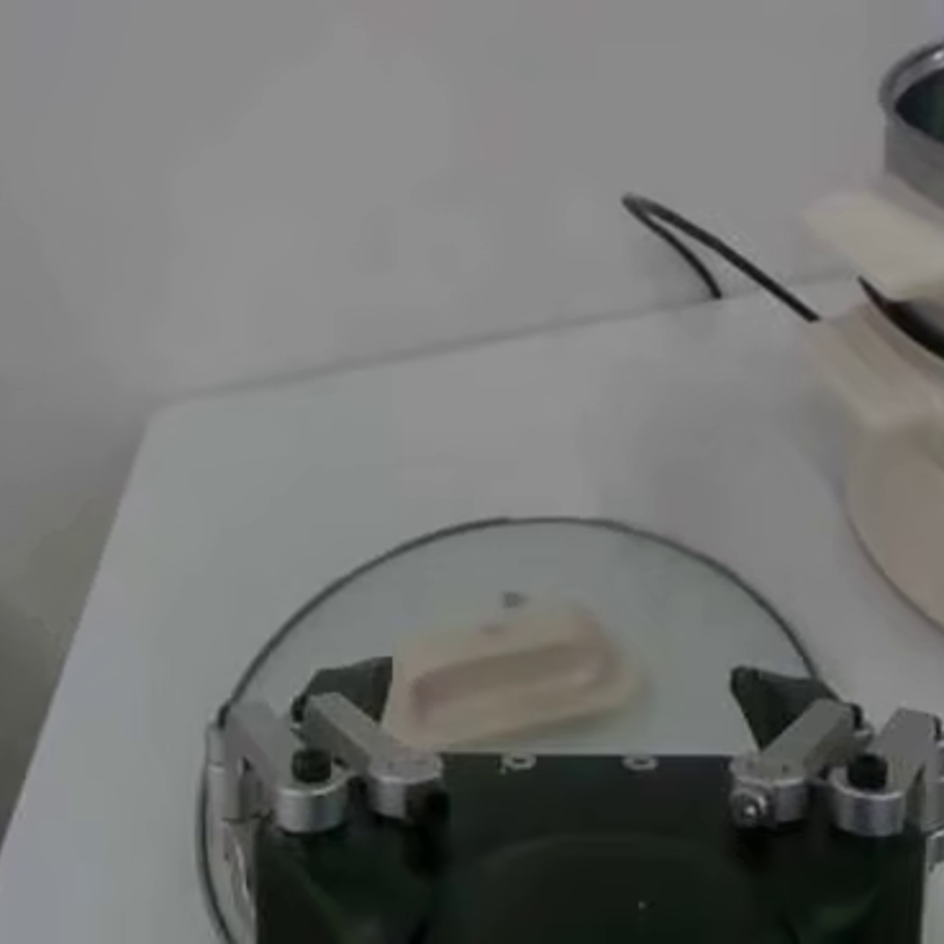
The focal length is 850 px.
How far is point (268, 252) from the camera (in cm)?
59.8
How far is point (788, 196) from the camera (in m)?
0.65
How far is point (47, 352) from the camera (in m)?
0.61
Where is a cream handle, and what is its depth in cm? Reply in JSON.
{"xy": [514, 663], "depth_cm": 34.6}
